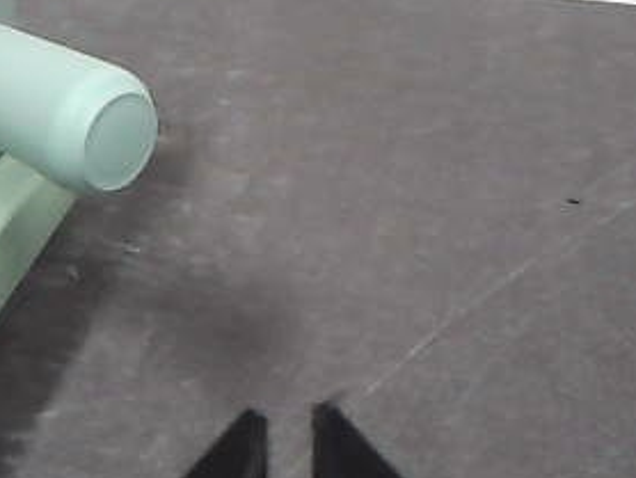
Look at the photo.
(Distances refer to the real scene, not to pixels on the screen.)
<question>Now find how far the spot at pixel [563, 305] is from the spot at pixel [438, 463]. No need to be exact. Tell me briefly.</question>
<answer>The distance is about 105 millimeters.</answer>
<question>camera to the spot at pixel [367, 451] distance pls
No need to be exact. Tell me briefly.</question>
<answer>About 110 millimeters from the camera.</answer>
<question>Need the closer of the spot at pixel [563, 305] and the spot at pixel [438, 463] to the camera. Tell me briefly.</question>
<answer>Going with the spot at pixel [438, 463].</answer>
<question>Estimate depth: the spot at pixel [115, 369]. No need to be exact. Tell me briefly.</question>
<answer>336 millimeters from the camera.</answer>
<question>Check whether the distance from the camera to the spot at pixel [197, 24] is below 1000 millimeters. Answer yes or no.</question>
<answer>yes</answer>
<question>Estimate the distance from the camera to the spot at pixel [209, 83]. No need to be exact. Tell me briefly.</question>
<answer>The depth is 536 millimeters.</answer>
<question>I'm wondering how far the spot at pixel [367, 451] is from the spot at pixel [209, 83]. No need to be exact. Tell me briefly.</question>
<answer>443 millimeters or so.</answer>
